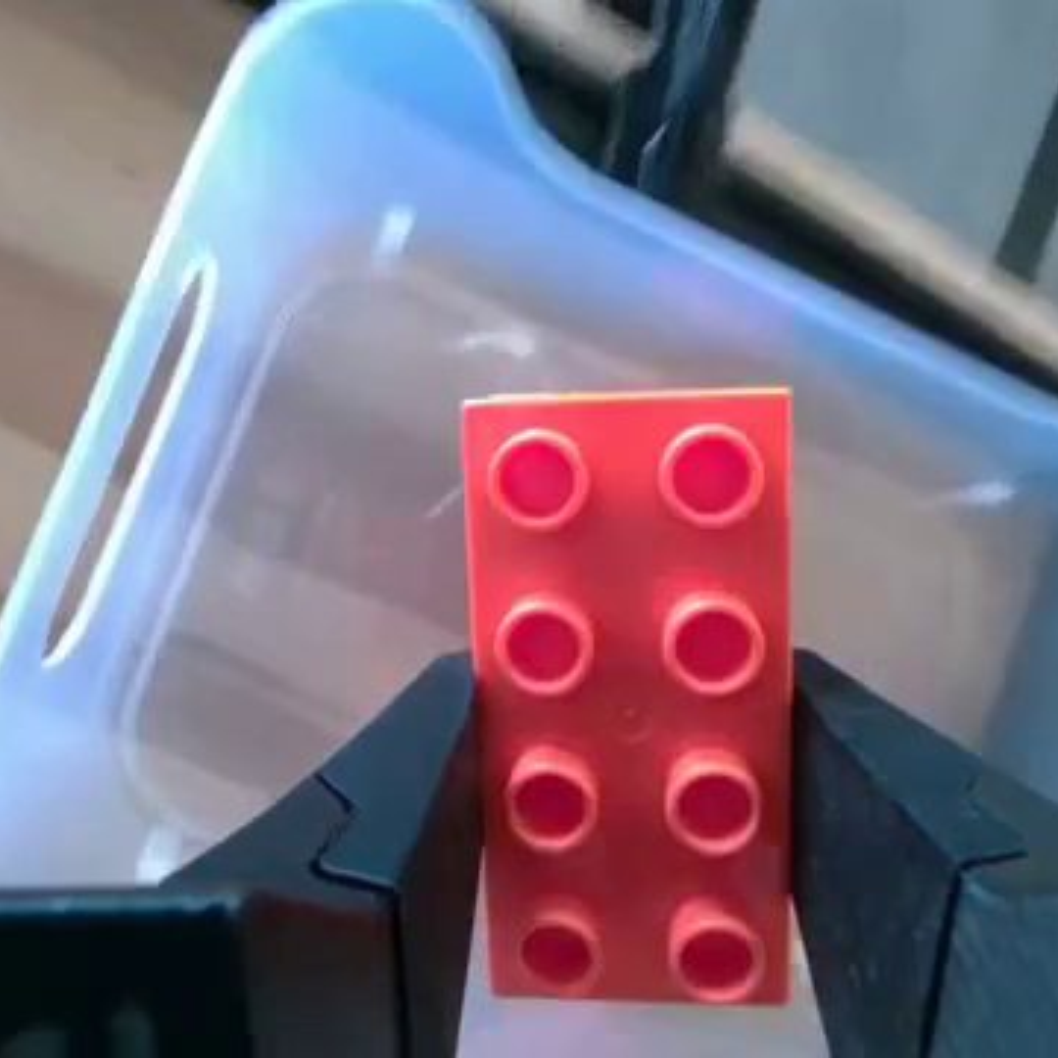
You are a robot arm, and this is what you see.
Edge to edge, how wide is the orange-red studded block located at x=630, y=589? Answer in mm. Tell me briefly.
Answer: The real width of the orange-red studded block located at x=630, y=589 is roughly 31 mm.
Estimate the actual length of the orange-red studded block located at x=630, y=589. Answer in mm. Tell me briefly.
Answer: At full length, the orange-red studded block located at x=630, y=589 measures close to 61 mm.
